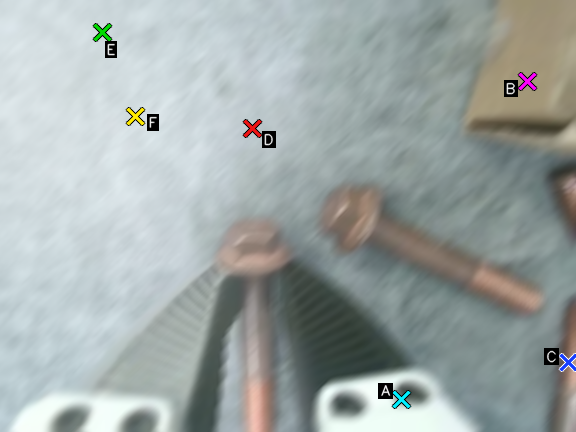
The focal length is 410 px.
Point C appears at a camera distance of 0.133m.
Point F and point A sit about 0.102m from each other.
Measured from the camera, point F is 0.120m away.
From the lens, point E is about 0.116m away.
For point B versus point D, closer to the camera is point B.
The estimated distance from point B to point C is 0.093m.
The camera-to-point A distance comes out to 0.075m.
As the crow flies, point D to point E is 0.050m.
